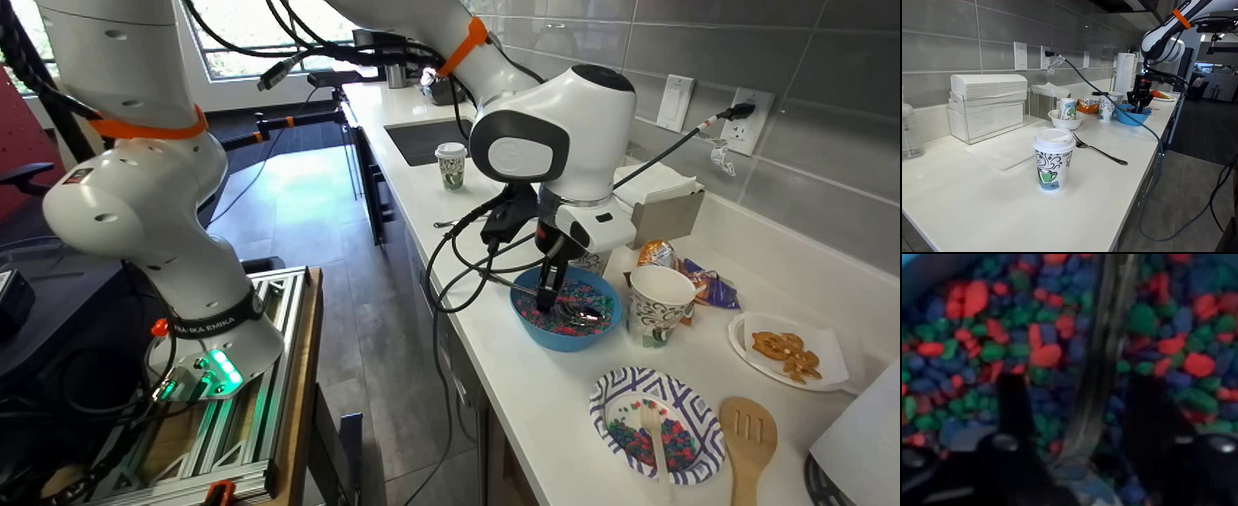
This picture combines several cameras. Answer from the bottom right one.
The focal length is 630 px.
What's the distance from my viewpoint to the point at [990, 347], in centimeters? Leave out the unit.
18.0
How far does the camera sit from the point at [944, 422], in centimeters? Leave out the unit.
18.3
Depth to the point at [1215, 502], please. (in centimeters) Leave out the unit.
11.2
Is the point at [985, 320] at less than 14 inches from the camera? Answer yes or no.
Yes.
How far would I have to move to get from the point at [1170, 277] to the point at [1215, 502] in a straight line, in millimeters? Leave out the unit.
80
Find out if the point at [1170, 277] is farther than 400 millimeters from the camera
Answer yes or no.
No.
